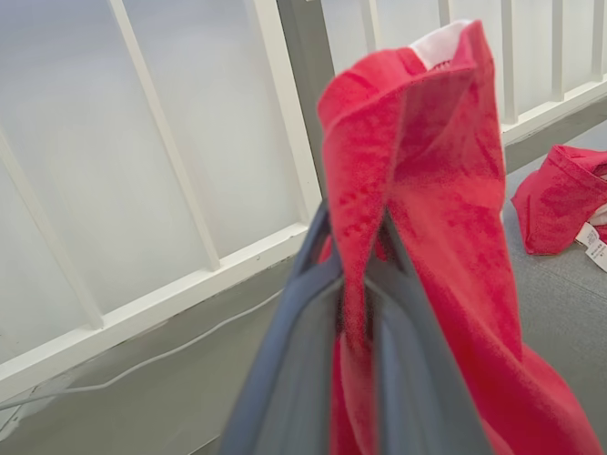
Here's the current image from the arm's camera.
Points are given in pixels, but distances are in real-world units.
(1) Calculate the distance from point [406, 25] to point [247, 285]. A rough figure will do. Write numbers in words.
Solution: twenty-nine inches
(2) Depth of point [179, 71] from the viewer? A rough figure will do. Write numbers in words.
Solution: thirty-four inches
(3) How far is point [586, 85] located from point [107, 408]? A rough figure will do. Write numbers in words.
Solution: fifty-five inches
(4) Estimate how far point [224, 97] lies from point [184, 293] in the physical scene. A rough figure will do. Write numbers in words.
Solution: seventeen inches
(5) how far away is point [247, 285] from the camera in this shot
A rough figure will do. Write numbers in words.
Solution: forty-two inches
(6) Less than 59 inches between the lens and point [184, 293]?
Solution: yes
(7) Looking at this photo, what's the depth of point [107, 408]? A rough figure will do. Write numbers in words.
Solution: thirty-three inches
